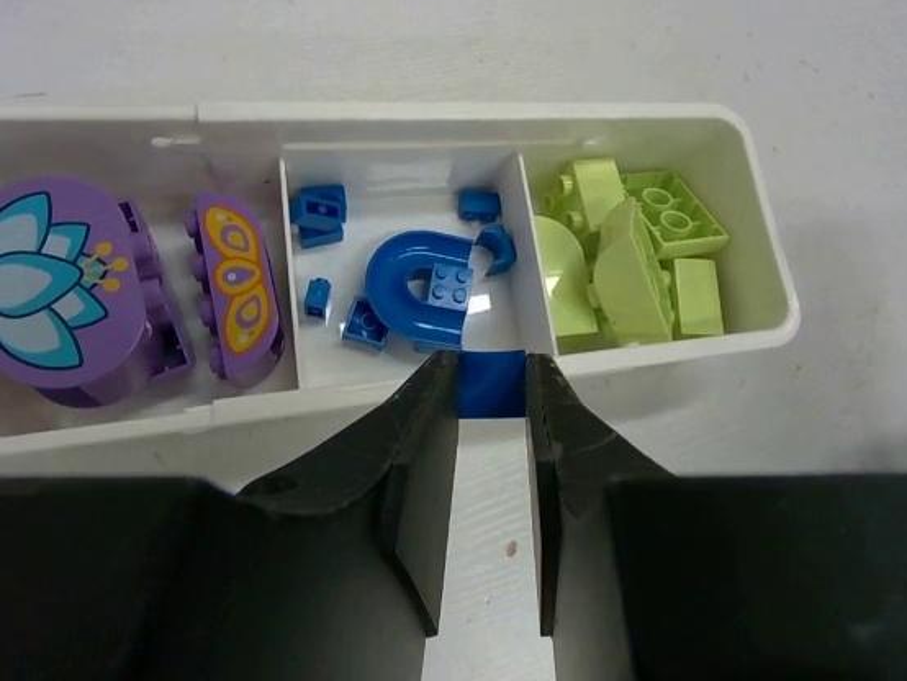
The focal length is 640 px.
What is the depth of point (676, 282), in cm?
25.4
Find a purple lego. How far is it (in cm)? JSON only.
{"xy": [231, 267], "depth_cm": 20.7}
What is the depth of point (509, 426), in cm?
25.7
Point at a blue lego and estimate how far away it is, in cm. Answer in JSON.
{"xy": [478, 205], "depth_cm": 26.5}
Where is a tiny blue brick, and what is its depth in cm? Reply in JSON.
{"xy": [449, 280], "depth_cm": 24.1}
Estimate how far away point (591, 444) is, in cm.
9.1
